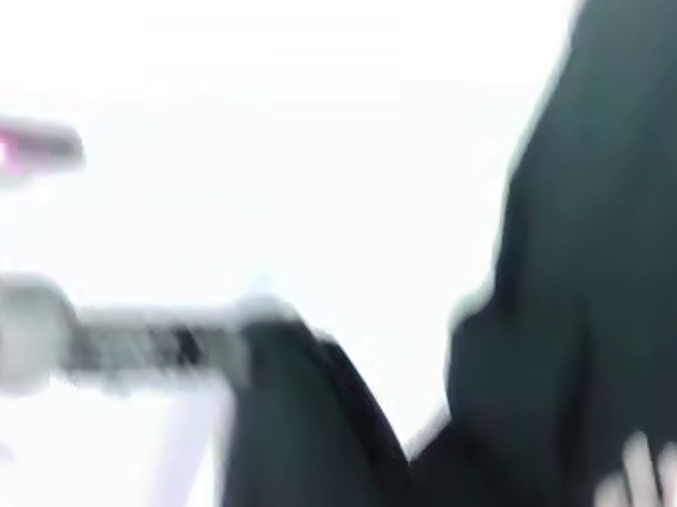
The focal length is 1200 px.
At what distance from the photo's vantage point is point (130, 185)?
87.0 cm

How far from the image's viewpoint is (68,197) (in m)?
0.889

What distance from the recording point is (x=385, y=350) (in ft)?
2.674

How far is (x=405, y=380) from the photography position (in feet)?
2.548

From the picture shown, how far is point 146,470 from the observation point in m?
0.939

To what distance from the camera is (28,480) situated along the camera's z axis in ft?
3.042

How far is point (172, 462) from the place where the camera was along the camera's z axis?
0.938 metres
